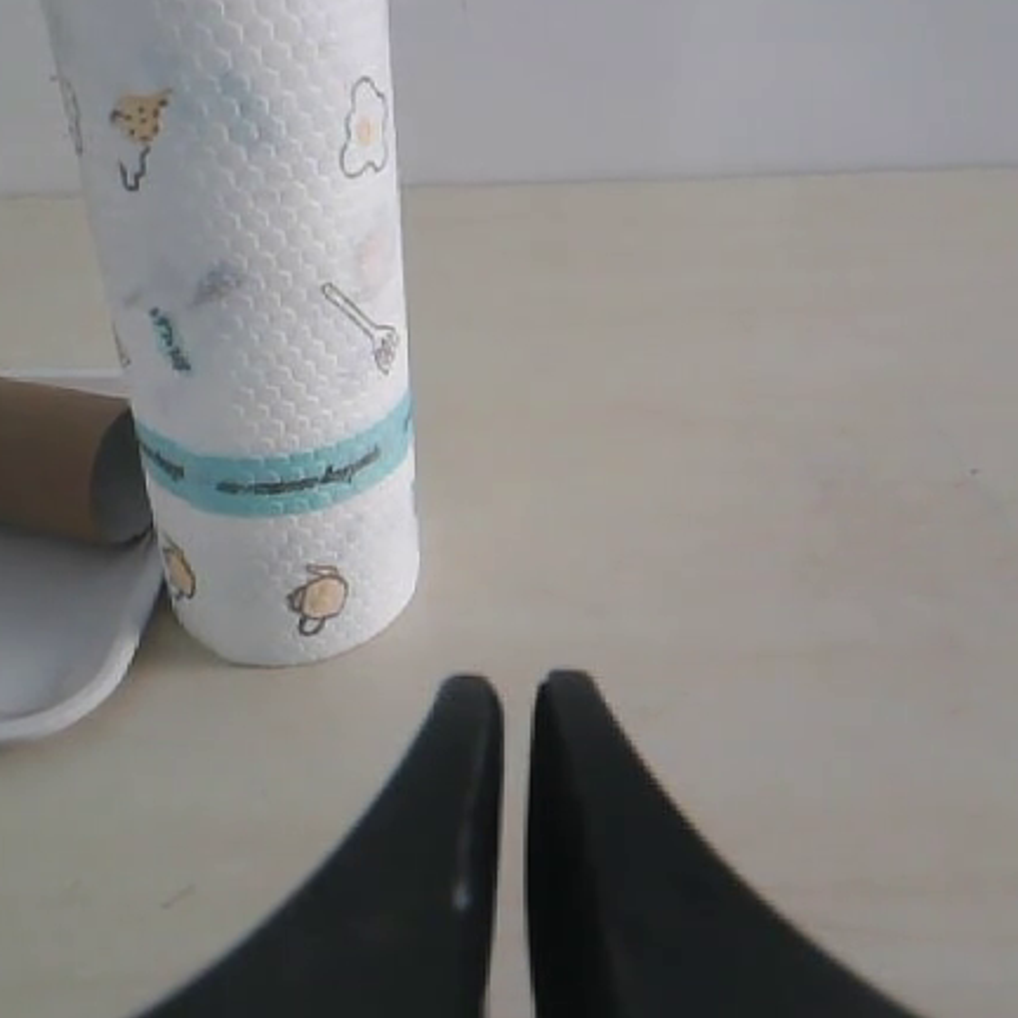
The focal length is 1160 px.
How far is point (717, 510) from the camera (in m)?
0.432
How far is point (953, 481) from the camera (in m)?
0.443
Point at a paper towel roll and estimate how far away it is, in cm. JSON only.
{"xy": [217, 53], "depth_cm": 26.3}
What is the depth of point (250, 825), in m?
0.321
